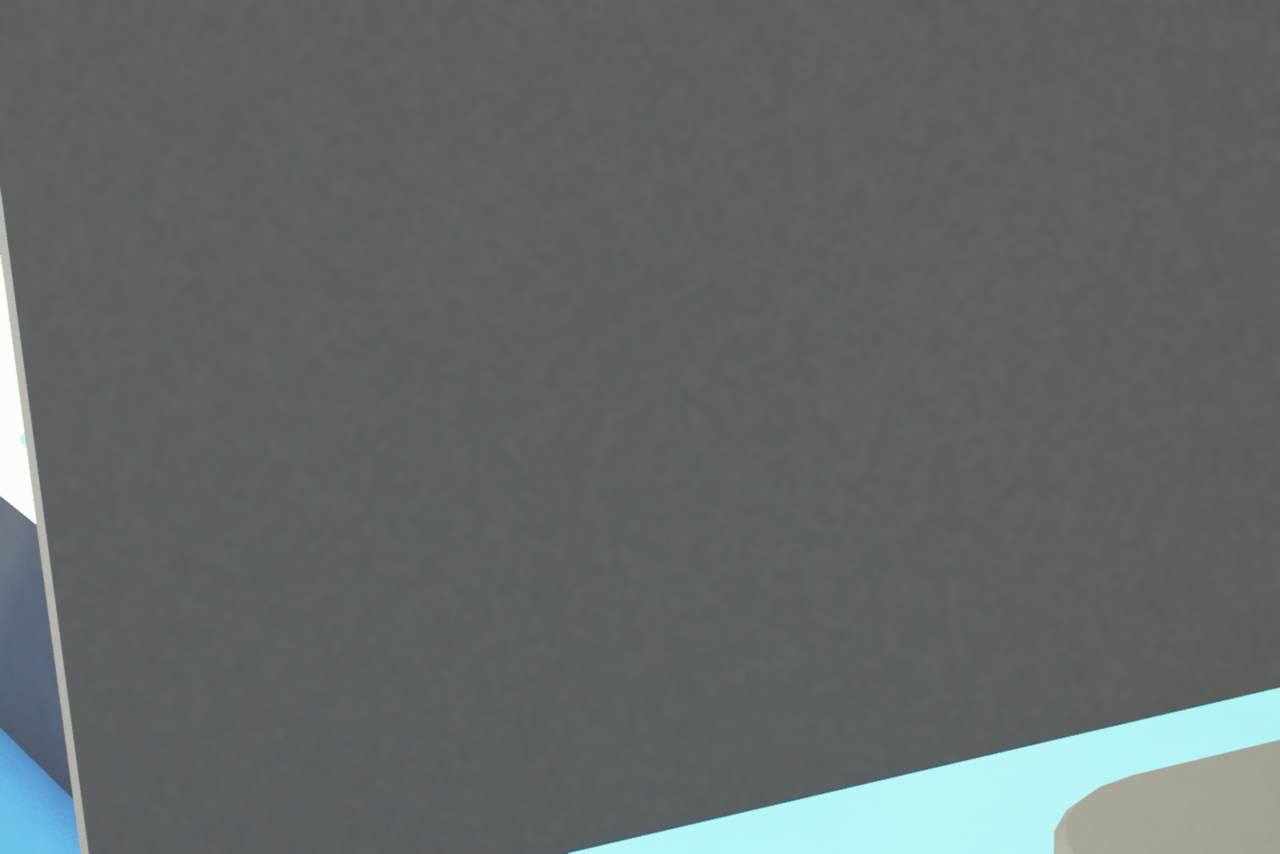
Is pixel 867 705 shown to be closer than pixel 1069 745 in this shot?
Yes

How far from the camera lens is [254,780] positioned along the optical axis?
0.323 metres

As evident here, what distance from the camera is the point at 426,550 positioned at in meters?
0.322

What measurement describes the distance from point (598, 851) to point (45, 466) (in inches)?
8.21

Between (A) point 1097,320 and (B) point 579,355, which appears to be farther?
(A) point 1097,320

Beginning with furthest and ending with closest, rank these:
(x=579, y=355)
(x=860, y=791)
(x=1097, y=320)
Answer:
1. (x=860, y=791)
2. (x=1097, y=320)
3. (x=579, y=355)

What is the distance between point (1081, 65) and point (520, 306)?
0.249 ft

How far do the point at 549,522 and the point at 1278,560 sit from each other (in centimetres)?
10.6

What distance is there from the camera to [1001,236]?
0.336 m

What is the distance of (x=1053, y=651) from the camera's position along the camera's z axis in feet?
1.182

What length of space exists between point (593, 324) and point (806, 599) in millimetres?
49

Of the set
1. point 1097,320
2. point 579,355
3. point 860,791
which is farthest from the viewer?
point 860,791

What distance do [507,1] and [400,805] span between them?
3.89 inches

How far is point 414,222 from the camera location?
0.307 m

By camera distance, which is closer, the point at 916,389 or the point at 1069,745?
the point at 916,389

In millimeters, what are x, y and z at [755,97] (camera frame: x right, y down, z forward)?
(13, -38, 318)

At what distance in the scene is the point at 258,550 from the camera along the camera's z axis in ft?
1.030

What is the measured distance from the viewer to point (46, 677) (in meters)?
2.081

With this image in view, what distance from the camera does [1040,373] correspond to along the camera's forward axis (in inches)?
13.58

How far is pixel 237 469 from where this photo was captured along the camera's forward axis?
31.0cm

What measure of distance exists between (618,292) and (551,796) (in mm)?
65

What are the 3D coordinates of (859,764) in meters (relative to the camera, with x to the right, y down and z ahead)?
(0.029, 0.044, 0.355)

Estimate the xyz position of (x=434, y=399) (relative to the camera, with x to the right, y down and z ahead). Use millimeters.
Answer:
(-24, -3, 316)
